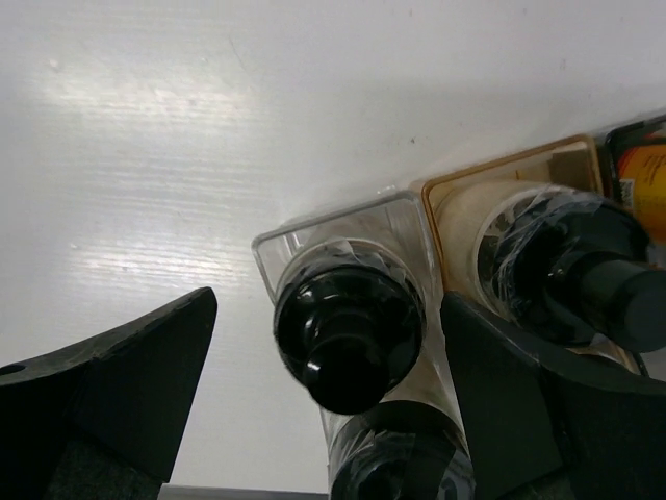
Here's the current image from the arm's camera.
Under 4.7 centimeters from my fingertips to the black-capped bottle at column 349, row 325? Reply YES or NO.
YES
